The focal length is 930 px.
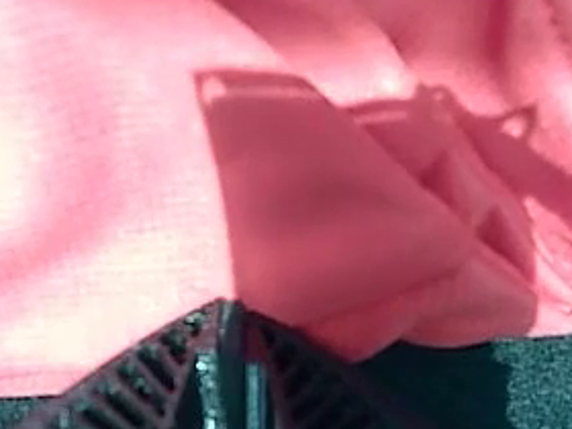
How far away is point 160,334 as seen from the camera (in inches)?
4.85

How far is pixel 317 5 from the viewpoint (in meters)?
0.122

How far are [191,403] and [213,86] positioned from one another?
0.041 meters

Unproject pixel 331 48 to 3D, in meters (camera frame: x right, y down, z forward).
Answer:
(0.006, -0.022, 0.122)

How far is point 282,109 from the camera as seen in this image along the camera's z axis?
12.3cm

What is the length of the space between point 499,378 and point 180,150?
0.242ft

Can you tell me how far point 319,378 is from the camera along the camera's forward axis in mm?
114

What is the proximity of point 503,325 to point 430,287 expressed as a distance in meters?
0.013

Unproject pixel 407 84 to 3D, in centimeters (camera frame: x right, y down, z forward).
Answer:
(1.6, -1.7, 12.4)

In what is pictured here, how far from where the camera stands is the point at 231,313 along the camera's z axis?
128mm

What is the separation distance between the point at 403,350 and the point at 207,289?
4.6 cm

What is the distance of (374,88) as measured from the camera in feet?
0.405

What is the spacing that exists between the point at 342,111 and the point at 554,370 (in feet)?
0.221

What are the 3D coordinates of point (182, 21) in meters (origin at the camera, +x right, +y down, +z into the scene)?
(-0.013, -0.025, 0.120)

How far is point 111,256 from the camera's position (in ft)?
0.425

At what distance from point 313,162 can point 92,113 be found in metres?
0.030

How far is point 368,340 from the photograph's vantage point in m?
0.134

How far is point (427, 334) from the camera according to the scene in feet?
0.445
